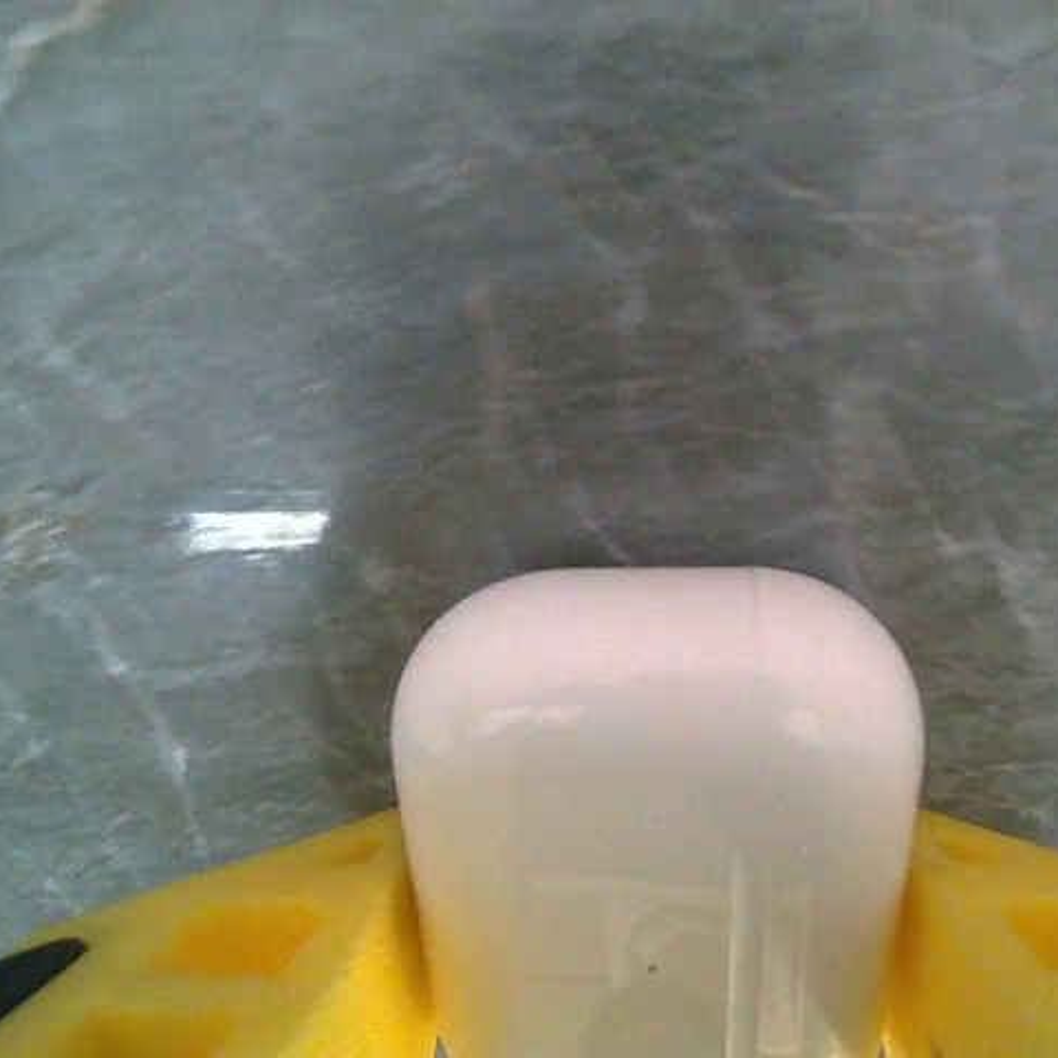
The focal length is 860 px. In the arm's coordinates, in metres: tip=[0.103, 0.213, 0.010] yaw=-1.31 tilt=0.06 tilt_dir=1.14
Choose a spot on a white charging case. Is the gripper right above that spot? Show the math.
White charging case: at (660, 752)
Where the gripper would land: (660, 845)
Offset right in the image: about 0.001 m
Offset up in the image: about 0.027 m
Image right, in the arm's axes = (cos(yaw), sin(yaw)) = (cos(-1.31), sin(-1.31)) = (0.258, -0.966)
Image up, in the arm's axes = (-sin(yaw), cos(yaw)) = (0.966, 0.258)
Move = offset right * image right + offset up * image up = 0.001 * (0.258, -0.966) + 0.027 * (0.966, 0.258) = (0.026, 0.006) m
Target = tip + move = (0.103, 0.213) + (0.026, 0.006) = (0.129, 0.219) m
Length of the move = sqrt(0.026^2 + 0.006^2) = 0.027 m
Lined up (within 0.02 m)? 0.027 >= 0.02, so no
